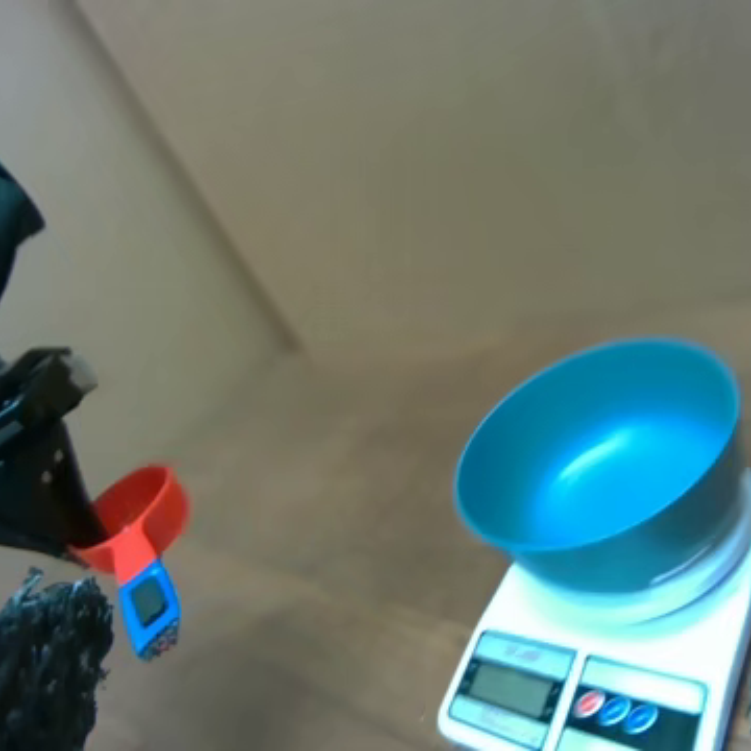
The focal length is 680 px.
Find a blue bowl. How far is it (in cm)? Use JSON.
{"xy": [599, 466], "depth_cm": 44.4}
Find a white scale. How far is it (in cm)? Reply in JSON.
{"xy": [595, 670], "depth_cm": 35.3}
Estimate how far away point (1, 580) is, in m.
0.838
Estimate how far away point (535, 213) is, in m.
0.665
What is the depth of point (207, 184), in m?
0.941
